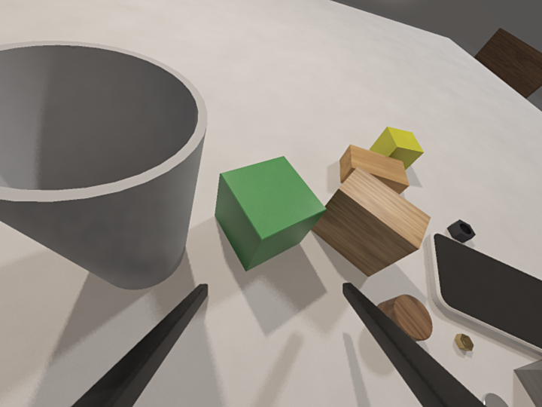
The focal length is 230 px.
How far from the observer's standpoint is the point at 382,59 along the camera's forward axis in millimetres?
497

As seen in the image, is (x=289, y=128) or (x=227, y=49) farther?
(x=227, y=49)

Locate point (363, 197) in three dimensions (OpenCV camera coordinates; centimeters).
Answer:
(6.1, -0.4, 15.5)

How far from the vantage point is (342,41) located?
49.7 centimetres

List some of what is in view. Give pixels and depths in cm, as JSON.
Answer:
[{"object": "cylinder", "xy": [409, 316], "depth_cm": 14.9}, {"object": "phone", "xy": [485, 292], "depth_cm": 19.5}, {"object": "cup", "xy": [95, 141], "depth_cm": 10.9}, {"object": "block", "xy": [371, 223], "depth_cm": 15.3}, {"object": "cube", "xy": [265, 209], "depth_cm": 13.4}, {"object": "nut", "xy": [467, 341], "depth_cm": 17.1}]

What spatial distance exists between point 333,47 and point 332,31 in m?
0.094

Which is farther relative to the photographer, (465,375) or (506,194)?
(506,194)

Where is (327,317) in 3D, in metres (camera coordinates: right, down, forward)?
(0.038, 0.077, 0.157)

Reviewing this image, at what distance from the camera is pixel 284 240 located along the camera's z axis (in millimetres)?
150

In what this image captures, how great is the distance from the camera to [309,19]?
52.5cm

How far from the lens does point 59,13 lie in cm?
28.4

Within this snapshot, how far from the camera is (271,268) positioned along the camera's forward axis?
0.167 metres

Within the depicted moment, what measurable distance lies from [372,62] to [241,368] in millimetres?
554

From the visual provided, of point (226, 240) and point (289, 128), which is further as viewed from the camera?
point (289, 128)

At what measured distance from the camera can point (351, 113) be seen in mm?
328

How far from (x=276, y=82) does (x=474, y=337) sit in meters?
0.338

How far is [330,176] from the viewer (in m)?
0.240

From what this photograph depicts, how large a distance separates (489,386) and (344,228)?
14.2cm
